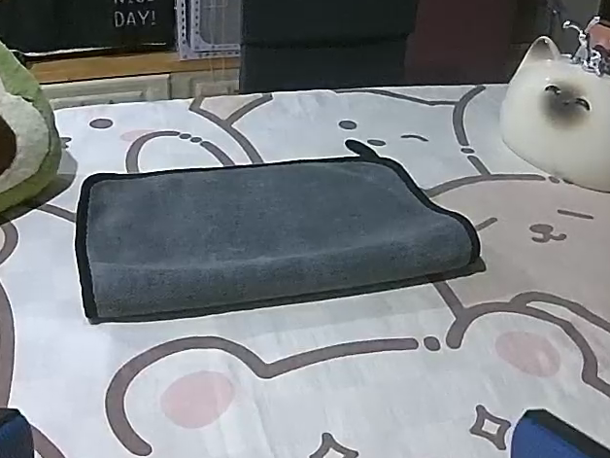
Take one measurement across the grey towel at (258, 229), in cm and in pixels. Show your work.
Physical size ≈ 29.0 cm
Opposite edges: (77, 253), (437, 206)
Size in the image = √((437 - 77)² + (253 - 206)²) = 363 px
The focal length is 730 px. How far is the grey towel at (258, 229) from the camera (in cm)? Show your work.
Distance from the camera = focal length × physical size / size in the image = 730 × 29.0 / 363 = 58.3 cm
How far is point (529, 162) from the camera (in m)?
0.701
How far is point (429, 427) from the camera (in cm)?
41.6
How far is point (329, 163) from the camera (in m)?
0.657
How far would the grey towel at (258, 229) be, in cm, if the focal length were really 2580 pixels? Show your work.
Distance from the camera = focal length × physical size / size in the image = 2580 × 29.0 / 363 = 206.1 cm
